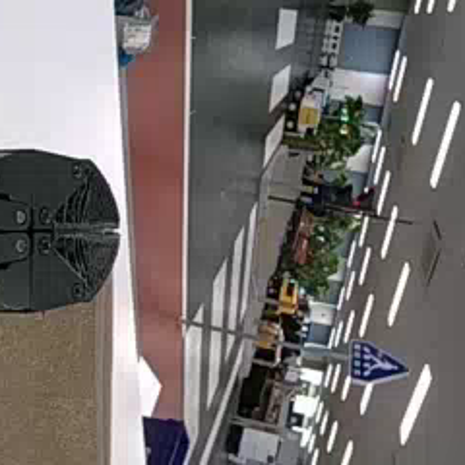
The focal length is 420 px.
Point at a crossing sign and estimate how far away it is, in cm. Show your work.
Position in the image: (374, 367)
Opposite edges: (349, 362), (398, 362)
Span in the image = 398 - 349 = 49 px
Actual span ≈ 42.9 cm
Depth = focal length · actual span / span in the image = 420 · 42.9 / 49 = 367.7 cm
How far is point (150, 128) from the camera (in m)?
2.634
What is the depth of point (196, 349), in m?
4.728
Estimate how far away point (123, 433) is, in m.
0.733
